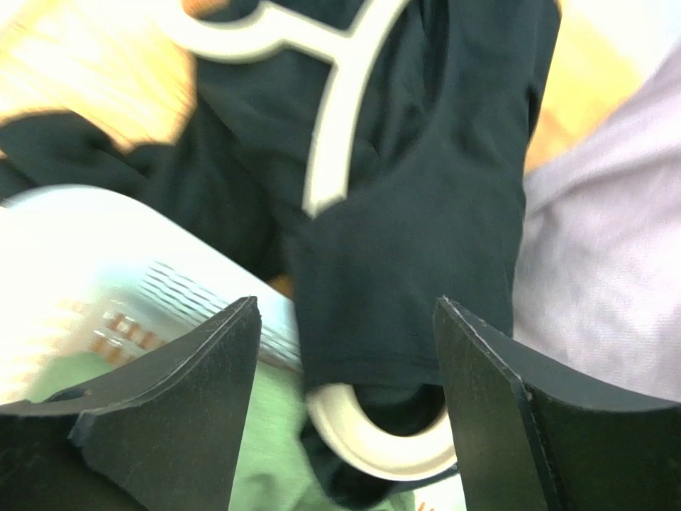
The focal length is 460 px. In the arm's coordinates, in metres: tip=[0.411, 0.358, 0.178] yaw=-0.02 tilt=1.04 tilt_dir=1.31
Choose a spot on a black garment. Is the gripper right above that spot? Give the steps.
Black garment: pixel (438, 96)
Going straight down, the gripper lands at: (307, 306)
Gap right in the picture ≈ 0.080 m
Gap up in the picture ≈ 0.115 m
Picture right, in the arm's axes = (cos(yaw), sin(yaw)) = (cos(-0.02), sin(-0.02)) = (1.000, -0.020)
Picture up, in the arm's axes = (-sin(yaw), cos(yaw)) = (0.020, 1.000)
Move = gap right · picture right + gap up · picture up = 0.080 · (1.000, -0.020) + 0.115 · (0.020, 1.000) = (0.082, 0.113) m
New position = tip + move = (0.411, 0.358) + (0.082, 0.113) = (0.493, 0.471) m
Distance to move = √(0.082² + 0.113²) = 0.140 m
Lined up (within 0.02 m)? 0.140 ≥ 0.02, so no
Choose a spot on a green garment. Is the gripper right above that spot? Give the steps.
Green garment: pixel (277, 487)
Going straight down, the gripper lands at: (307, 306)
Gap right in the picture ≈ -0.005 m
Gap up in the picture ≈ -0.081 m
Picture right, in the arm's axes = (cos(yaw), sin(yaw)) = (cos(-0.02), sin(-0.02)) = (1.000, -0.020)
Picture up, in the arm's axes = (-sin(yaw), cos(yaw)) = (0.020, 1.000)
Move = gap right · picture right + gap up · picture up = -0.005 · (1.000, -0.020) + (-0.081) · (0.020, 1.000) = (-0.007, -0.081) m
New position = tip + move = (0.411, 0.358) + (-0.007, -0.081) = (0.404, 0.277) m
Distance to move = √((-0.007)² + (-0.081)²) = 0.081 m
Lined up (within 0.02 m)? 0.081 ≥ 0.02, so no
